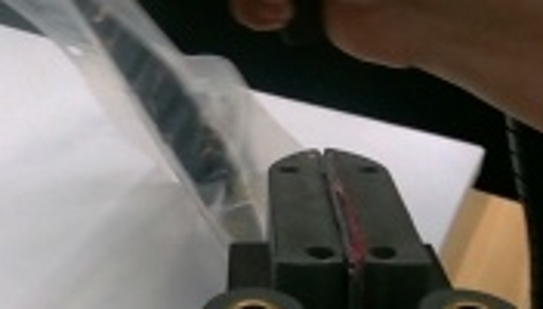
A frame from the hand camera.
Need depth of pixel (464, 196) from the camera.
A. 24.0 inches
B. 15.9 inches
B
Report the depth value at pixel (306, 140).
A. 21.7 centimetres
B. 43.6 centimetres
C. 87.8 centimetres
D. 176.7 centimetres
B
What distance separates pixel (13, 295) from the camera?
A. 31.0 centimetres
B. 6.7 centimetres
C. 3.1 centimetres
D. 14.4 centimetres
A
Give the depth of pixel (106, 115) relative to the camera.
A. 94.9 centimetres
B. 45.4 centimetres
B
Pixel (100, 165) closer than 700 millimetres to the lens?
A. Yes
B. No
A
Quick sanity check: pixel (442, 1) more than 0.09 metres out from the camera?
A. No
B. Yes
B
